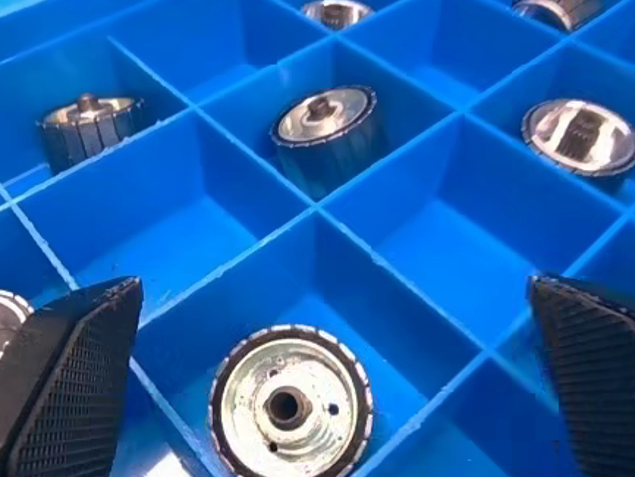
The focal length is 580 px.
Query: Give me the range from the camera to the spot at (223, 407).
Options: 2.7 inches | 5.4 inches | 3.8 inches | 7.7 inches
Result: 5.4 inches
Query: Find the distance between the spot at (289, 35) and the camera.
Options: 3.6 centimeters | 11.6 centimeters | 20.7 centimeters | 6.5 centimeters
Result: 20.7 centimeters
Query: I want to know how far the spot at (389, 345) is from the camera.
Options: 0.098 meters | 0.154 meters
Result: 0.154 meters
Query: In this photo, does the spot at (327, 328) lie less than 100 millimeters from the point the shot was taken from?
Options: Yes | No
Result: No
